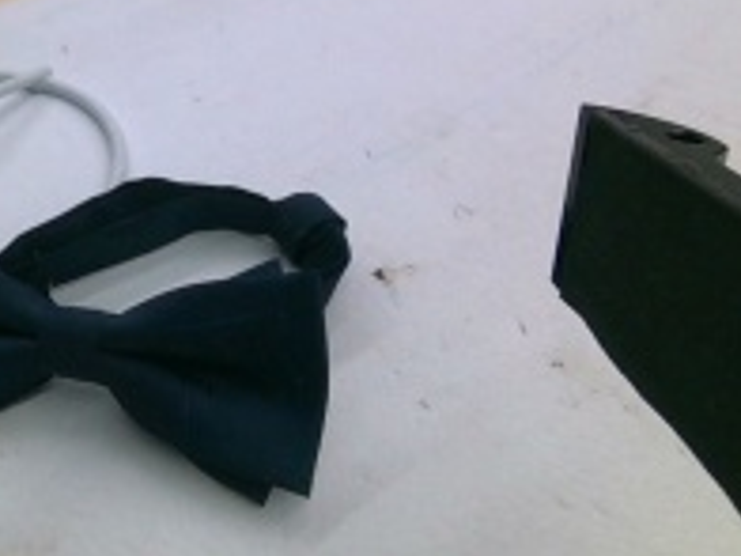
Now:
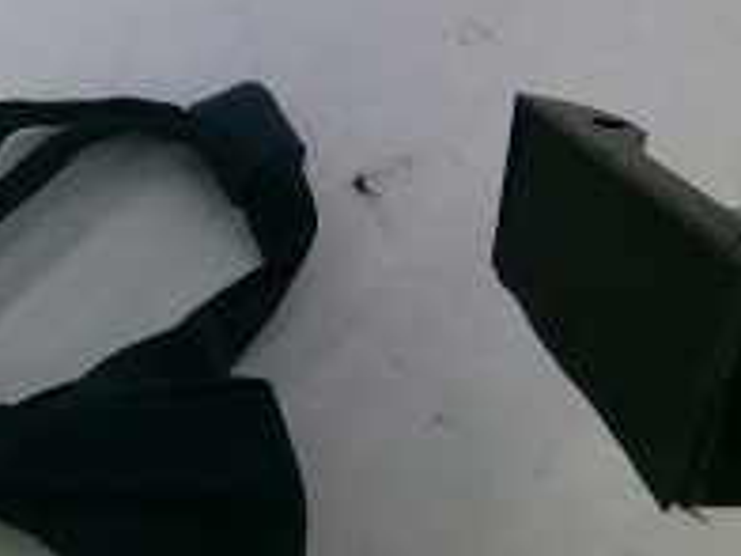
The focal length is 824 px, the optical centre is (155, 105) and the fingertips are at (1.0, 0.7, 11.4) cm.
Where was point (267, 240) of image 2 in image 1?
[313, 267]
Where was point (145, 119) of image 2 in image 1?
[240, 204]
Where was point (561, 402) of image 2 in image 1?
[514, 407]
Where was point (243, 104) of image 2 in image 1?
[306, 201]
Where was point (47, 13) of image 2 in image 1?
[179, 167]
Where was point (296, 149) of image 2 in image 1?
[339, 220]
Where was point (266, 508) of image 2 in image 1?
[292, 387]
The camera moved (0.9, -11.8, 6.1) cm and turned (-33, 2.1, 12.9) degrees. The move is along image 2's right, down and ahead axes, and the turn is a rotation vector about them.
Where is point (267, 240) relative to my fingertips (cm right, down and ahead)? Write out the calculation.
Match in image 1: (313, 267)
Lens distortion: small
Without the rotation = (313, 267) rotated by (33, -2.1, -12.9) degrees = (268, -261)
Parallax in y = -261 - 240 = -501 px
Pixels from centre = -261 - 105 = -366 px
Depth = (focal length * move down - pixels from centre * move ahead) / parallax = (824 * (-11.8) - (-366) * 6.1) / (-501) = (-9723.2 - (-2232.6)) / (-501) = -7490.6 / (-501) = 15.0 cm
Right of the camera = (x - centre x) * depth / focal length = (267 - 155) * 15.0 / 824 = 2.0 cm
Down from the camera = (y - centre y) * depth / focal length = (240 - 105) * 15.0 / 824 = 2.5 cm
From the fingertips = (right, down, depth) - fingertips = (2.0, 2.5, 15.0) - (1.0, 0.7, 11.4) = (1.0, 1.8, 3.6) cm
Would closing now pinch that exact spot? no
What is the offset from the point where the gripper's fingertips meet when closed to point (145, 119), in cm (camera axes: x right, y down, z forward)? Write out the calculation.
Match in image 1: (240, 204)
Lens distortion: small
Without the rotation = (240, 204) rotated by (33, -2.1, -12.9) degrees = (180, -316)
Parallax in y = -316 - 119 = -435 px
Pixels from centre = -316 - 105 = -421 px
Depth = (focal length * move down - pixels from centre * move ahead) / parallax = (824 * (-11.8) - (-421) * 6.1) / (-435) = (-9723.2 - (-2568.1)) / (-435) = -7155.1 / (-435) = 16.4 cm
Right of the camera = (x - centre x) * depth / focal length = (145 - 155) * 16.4 / 824 = -0.2 cm
Down from the camera = (y - centre y) * depth / focal length = (119 - 105) * 16.4 / 824 = 0.3 cm
From the fingertips = (right, down, depth) - fingertips = (-0.2, 0.3, 16.4) - (1.0, 0.7, 11.4) = (-1.2, -0.4, 5.0) cm
Would closing now pinch that exact spot? no
